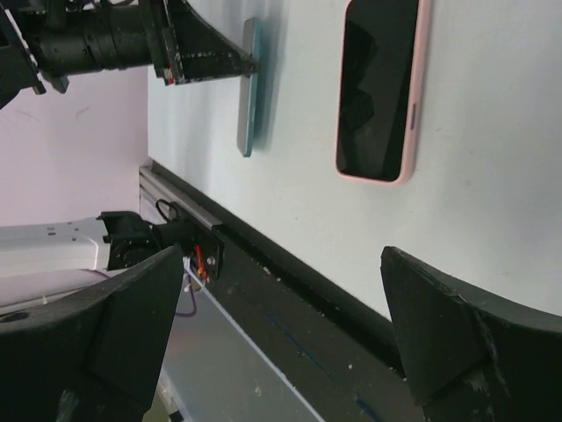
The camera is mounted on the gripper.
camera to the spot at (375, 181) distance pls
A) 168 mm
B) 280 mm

B) 280 mm

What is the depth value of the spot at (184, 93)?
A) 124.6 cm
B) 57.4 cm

B) 57.4 cm

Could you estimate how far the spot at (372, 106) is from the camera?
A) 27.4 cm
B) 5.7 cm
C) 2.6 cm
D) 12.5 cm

A) 27.4 cm

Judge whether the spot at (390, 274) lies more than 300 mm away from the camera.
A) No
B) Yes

A) No

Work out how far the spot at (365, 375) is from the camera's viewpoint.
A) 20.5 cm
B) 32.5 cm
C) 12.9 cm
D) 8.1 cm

B) 32.5 cm

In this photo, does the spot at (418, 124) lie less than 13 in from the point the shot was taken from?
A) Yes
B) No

A) Yes

